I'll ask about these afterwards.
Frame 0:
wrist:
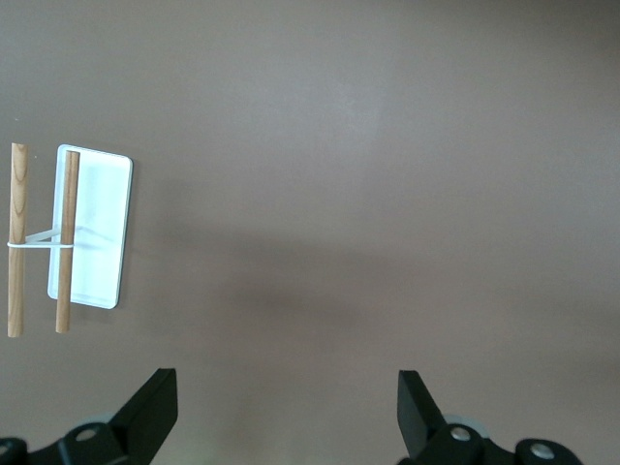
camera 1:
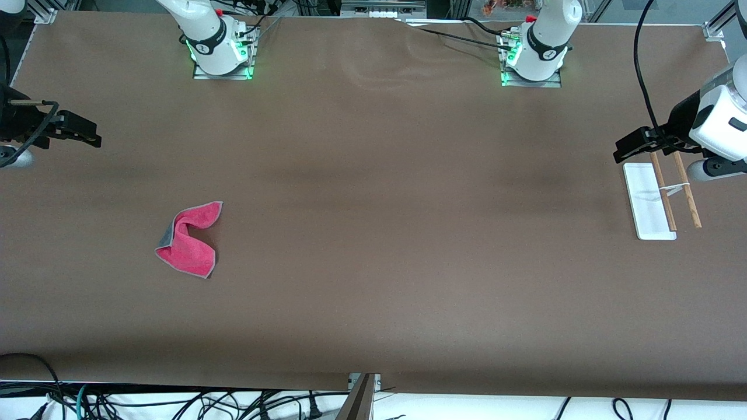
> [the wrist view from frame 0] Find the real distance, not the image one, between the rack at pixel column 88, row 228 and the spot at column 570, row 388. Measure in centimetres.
82.3 centimetres
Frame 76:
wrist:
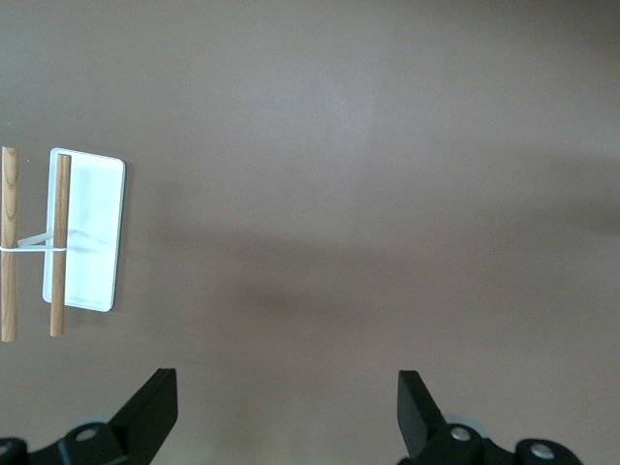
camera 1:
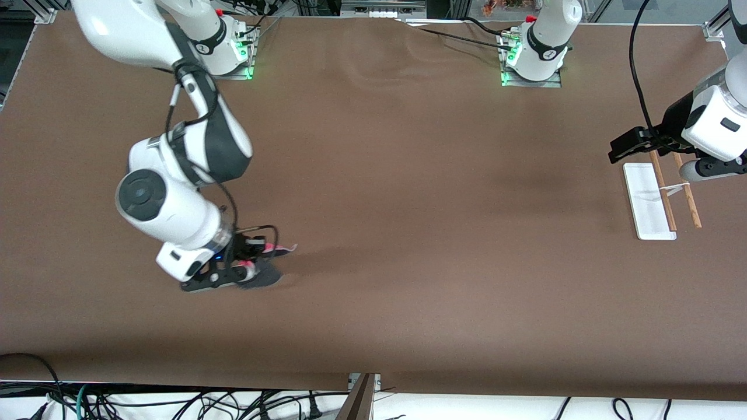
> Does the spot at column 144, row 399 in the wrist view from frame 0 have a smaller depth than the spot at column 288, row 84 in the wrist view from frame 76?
Yes
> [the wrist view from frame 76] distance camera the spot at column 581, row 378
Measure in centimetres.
62.3 centimetres
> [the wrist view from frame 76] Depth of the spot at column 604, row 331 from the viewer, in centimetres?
60.8 centimetres
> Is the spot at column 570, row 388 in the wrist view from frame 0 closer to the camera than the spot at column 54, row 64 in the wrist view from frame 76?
No
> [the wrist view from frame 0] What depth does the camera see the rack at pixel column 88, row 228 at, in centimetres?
56.9 centimetres
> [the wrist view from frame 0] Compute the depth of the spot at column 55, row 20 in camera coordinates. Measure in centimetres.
52.2 centimetres
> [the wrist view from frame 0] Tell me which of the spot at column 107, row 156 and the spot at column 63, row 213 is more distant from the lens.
The spot at column 107, row 156
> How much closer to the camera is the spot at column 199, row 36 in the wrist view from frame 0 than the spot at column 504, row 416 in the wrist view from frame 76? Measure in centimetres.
11.0 centimetres
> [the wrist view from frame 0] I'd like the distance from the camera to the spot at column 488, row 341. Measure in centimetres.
61.0 centimetres
